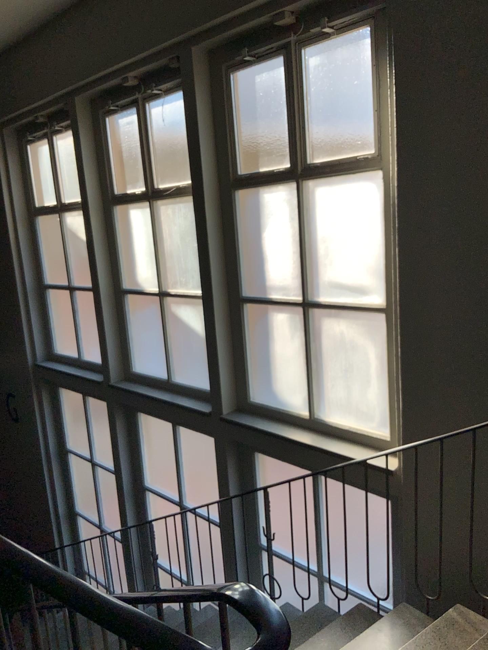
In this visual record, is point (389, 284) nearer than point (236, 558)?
Yes

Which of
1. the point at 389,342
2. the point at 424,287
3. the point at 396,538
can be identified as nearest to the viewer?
the point at 424,287

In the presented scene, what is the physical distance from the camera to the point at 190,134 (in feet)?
13.3

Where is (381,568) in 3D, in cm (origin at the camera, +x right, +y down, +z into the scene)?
(89, 160, 356)

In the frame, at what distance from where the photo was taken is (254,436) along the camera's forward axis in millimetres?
4078

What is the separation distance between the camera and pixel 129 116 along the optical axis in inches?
186

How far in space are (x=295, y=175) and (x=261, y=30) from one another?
94 centimetres

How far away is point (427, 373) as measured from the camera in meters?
2.89

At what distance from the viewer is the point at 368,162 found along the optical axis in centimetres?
319

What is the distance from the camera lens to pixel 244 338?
428 cm

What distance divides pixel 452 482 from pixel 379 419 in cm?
73

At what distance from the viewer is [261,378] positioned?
13.9 ft

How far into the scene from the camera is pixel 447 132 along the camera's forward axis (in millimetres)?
2576

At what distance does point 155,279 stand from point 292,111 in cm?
209

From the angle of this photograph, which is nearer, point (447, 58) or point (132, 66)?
point (447, 58)

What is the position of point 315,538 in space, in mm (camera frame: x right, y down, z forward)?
(435, 1335, 3379)

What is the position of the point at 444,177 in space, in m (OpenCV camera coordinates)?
(0.96, -0.70, 2.62)

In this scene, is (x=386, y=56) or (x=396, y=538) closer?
(x=386, y=56)

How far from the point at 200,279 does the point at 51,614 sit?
2569 mm

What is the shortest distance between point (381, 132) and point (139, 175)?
2.40 metres

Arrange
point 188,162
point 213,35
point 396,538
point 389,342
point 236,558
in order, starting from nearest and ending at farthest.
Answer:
1. point 389,342
2. point 396,538
3. point 213,35
4. point 188,162
5. point 236,558

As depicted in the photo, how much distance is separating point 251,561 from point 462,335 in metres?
2.67

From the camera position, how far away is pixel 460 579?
9.56 feet
